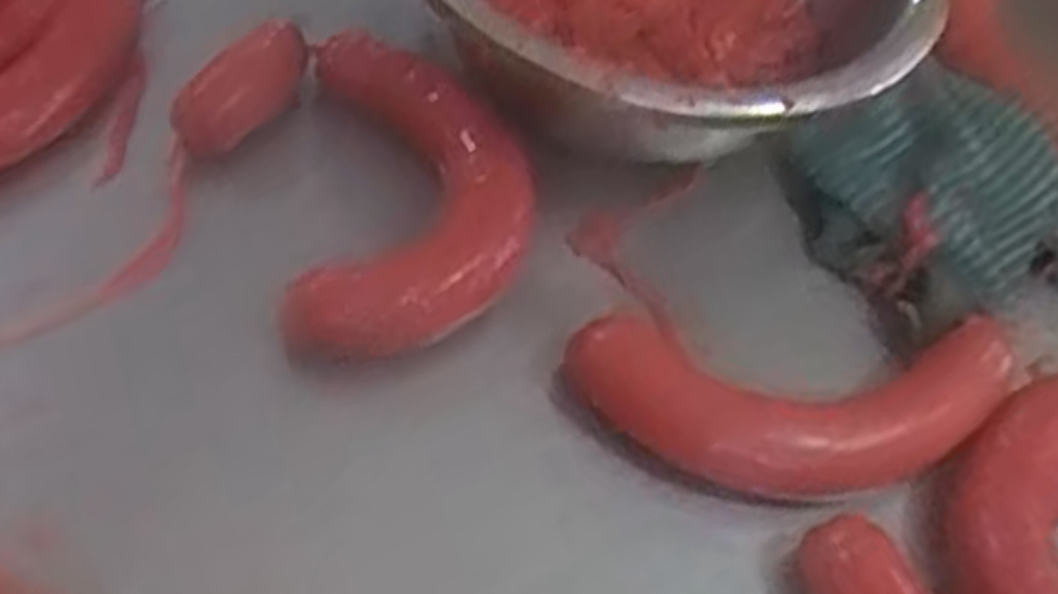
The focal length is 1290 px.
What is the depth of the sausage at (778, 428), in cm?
57.3
